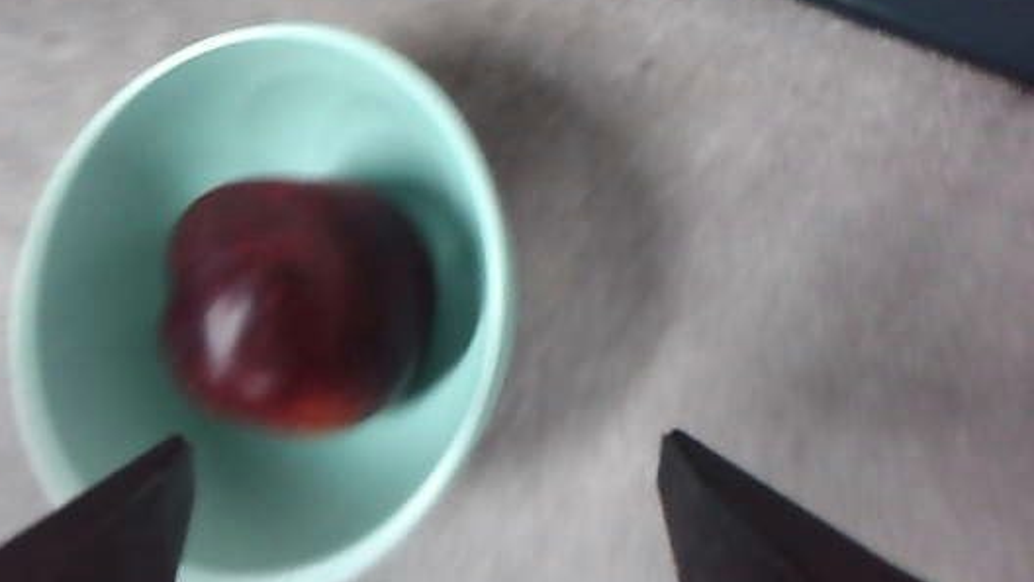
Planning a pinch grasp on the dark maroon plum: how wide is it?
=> Just about 2.3 inches.
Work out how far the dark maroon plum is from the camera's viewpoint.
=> Estimated at 7.2 inches.
